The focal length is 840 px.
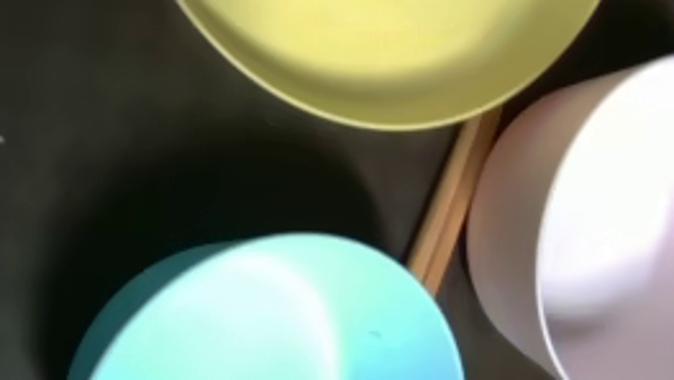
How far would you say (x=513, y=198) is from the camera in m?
0.281

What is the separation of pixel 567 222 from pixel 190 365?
0.500 ft

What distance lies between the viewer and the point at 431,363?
25.4 centimetres

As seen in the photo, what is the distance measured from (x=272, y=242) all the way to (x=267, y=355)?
0.059m

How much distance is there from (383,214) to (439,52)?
0.056 metres

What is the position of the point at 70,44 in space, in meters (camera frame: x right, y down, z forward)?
(-0.073, -0.040, 0.221)

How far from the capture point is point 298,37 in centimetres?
25.9

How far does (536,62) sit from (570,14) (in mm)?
21

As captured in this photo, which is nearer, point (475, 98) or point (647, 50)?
point (475, 98)

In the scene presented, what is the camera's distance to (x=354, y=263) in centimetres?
23.7

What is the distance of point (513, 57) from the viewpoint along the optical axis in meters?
0.287

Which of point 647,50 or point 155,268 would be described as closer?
point 155,268

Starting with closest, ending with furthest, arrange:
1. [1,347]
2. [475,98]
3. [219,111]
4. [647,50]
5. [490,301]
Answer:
[1,347] < [219,111] < [475,98] < [490,301] < [647,50]

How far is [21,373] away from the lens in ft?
0.737

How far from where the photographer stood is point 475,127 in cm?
30.0

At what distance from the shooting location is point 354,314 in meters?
0.262

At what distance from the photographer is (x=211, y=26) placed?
0.769ft

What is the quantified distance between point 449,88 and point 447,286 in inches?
2.79

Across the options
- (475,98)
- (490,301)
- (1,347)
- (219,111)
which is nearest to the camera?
(1,347)

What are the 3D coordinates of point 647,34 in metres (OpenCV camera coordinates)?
(0.113, -0.058, 0.341)

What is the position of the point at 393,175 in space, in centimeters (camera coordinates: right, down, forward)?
(1.7, -0.5, 28.6)

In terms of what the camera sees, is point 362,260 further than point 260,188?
No

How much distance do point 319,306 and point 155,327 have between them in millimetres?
53
